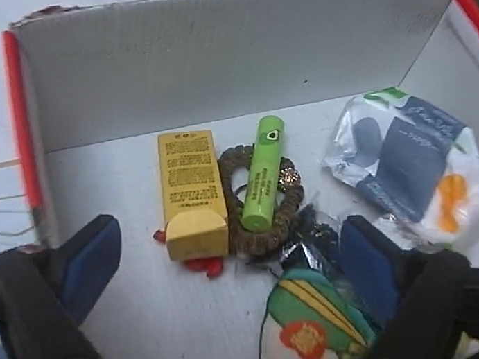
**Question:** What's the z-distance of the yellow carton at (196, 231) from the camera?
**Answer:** 0.238 m

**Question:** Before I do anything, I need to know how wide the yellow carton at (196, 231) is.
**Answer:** 0.030 m

